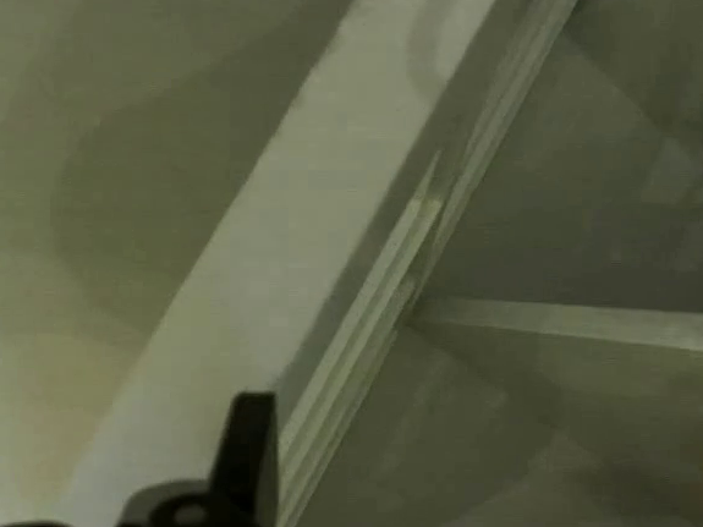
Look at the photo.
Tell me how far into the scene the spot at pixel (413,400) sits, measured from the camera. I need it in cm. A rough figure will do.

67 cm

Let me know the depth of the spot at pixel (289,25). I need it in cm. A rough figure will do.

67 cm

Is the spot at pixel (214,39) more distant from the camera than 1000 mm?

nope

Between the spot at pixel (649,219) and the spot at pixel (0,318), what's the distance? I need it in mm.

552 mm

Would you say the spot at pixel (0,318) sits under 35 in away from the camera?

yep

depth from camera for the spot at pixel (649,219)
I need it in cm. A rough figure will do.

81 cm

